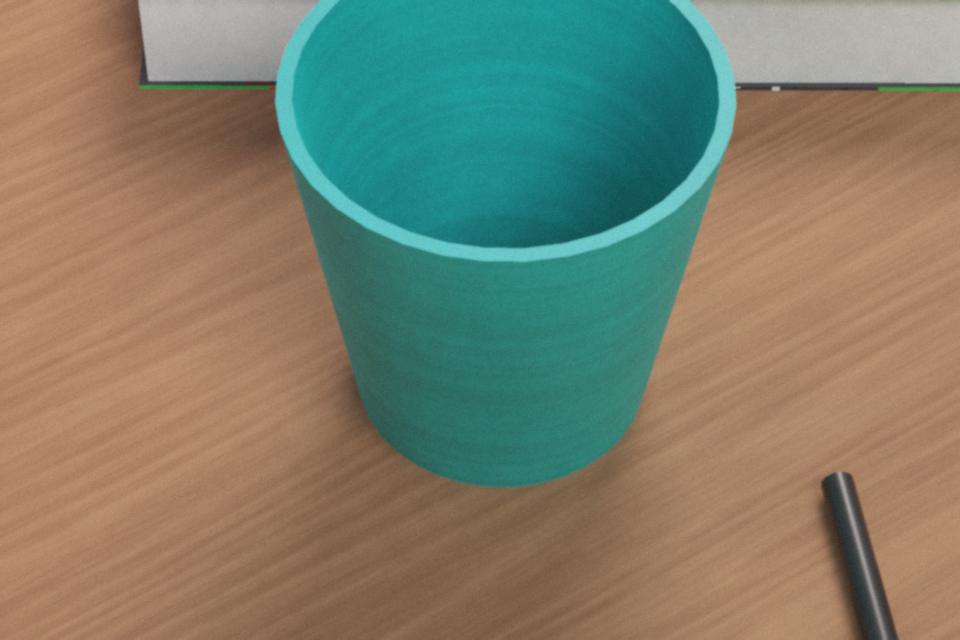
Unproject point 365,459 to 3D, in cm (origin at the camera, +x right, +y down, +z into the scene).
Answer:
(-2.3, 2.8, 55.1)

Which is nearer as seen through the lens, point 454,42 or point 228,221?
point 454,42

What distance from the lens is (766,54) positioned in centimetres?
61.2

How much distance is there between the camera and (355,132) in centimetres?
53.7

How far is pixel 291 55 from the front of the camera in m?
0.508

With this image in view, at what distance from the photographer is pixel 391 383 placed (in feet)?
1.728

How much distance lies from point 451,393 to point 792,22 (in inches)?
5.45

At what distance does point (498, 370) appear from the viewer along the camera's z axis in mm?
507

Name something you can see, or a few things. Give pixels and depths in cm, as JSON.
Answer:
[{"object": "cup", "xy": [504, 172], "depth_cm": 56.3}]

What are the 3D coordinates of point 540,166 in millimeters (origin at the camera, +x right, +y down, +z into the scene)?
(12, -31, 561)

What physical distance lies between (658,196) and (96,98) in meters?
0.144

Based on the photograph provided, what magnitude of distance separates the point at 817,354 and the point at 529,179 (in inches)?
2.73

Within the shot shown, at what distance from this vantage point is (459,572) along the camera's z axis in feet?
1.749

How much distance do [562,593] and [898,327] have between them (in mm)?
98

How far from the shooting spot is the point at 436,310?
0.493 m

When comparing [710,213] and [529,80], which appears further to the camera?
[710,213]

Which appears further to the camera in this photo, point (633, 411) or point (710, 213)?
point (710, 213)

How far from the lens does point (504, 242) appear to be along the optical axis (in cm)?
57.5
